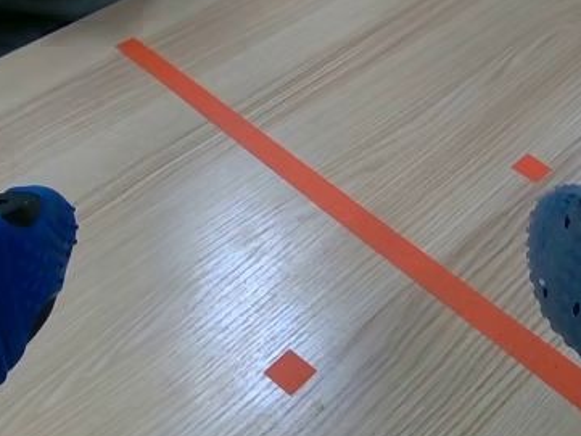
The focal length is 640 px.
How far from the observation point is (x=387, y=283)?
35.9cm

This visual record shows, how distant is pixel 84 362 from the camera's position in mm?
332

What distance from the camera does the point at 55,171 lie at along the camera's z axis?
0.417 metres

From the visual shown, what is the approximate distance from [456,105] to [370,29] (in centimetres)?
10.6

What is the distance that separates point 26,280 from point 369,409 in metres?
0.246

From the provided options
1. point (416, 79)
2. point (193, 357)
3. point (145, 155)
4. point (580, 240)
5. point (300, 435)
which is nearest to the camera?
point (580, 240)

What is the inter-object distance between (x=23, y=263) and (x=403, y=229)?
1.000 feet

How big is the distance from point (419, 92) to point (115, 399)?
0.291 metres

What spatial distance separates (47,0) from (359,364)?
0.480m

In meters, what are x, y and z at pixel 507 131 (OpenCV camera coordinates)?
(0.145, -0.059, 0.432)

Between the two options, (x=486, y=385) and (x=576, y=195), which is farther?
(x=486, y=385)

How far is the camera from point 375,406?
0.316 metres

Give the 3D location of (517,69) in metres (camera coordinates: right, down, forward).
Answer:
(0.166, -0.109, 0.471)

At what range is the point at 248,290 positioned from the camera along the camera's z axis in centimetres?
35.8

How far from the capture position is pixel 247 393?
32.1 cm

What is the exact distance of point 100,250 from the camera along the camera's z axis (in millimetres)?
376

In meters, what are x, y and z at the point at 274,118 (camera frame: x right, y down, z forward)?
(-0.012, -0.070, 0.443)

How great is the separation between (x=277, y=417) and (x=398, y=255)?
117mm

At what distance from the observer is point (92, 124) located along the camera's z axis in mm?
444

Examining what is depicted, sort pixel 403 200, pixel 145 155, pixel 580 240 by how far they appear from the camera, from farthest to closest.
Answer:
pixel 145 155
pixel 403 200
pixel 580 240

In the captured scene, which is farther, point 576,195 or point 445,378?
point 445,378

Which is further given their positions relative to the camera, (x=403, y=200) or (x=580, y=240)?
(x=403, y=200)

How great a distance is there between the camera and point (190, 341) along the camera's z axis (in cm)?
33.8
